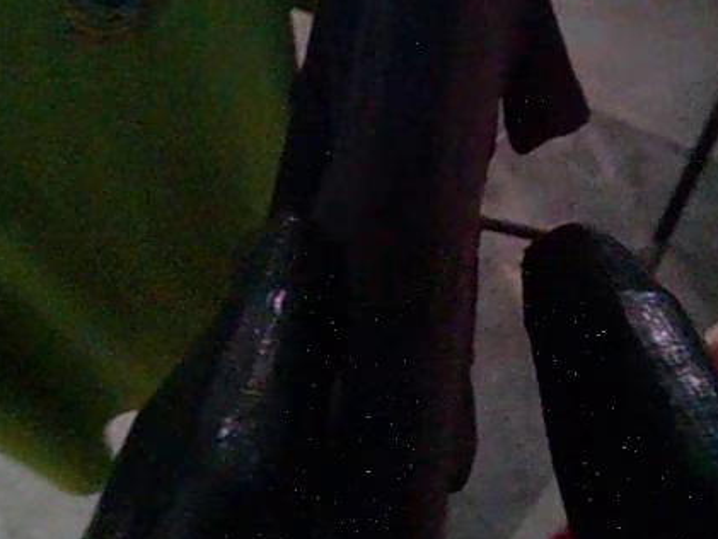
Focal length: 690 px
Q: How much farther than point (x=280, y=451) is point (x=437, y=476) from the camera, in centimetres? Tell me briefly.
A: Approximately 2.4cm.
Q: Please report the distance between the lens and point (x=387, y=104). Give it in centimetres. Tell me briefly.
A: Looks like 7.7cm.
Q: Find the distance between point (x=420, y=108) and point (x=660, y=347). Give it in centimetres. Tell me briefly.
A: That's roughly 3.5cm.
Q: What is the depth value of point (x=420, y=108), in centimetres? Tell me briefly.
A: Around 7.6cm.
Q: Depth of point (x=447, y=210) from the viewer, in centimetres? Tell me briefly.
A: 7.9cm from the camera.
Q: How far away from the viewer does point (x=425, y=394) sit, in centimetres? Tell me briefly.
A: Depth: 8.5cm.
